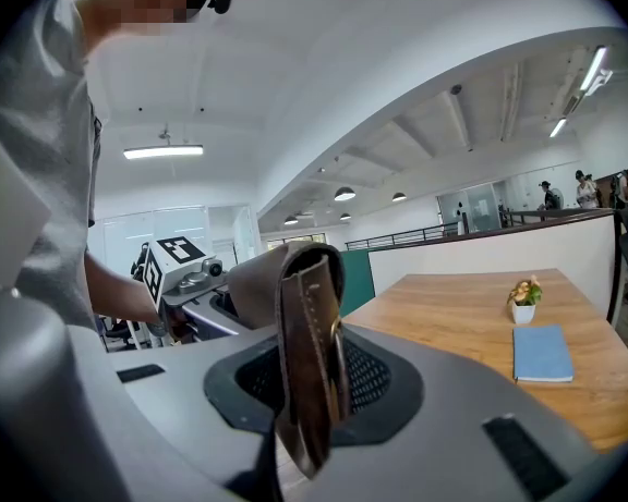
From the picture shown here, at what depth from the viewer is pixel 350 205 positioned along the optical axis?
23.657 ft

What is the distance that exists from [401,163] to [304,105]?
4567mm

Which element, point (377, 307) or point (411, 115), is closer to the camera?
point (377, 307)

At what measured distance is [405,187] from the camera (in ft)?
18.60

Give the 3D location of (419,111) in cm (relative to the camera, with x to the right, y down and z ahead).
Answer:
(238.7, -318.5, 259.6)

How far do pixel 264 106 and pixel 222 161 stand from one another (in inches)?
61.86

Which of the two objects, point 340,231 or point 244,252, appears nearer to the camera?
point 244,252

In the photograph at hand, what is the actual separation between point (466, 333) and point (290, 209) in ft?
20.91

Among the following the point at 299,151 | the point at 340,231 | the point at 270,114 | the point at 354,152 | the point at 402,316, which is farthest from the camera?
the point at 340,231

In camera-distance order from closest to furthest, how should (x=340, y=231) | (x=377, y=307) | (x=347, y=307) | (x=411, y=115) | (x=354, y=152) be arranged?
(x=377, y=307) < (x=347, y=307) < (x=411, y=115) < (x=354, y=152) < (x=340, y=231)

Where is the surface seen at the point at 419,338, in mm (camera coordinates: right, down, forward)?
(339, 292, 449)

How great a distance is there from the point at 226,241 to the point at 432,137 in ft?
21.54

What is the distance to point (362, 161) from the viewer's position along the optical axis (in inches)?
180.80

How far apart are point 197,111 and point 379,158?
15.978ft

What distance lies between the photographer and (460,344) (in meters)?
0.34

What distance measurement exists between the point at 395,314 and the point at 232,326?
0.70 m

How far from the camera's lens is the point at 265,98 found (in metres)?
2.04

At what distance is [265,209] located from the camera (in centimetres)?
342.4

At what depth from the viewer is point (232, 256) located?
14.355 feet

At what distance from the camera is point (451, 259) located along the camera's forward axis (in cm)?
88.0

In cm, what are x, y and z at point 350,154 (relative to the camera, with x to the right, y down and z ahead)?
(97.8, -264.1, 398.1)

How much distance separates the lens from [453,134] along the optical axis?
10.313ft

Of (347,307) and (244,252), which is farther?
(244,252)
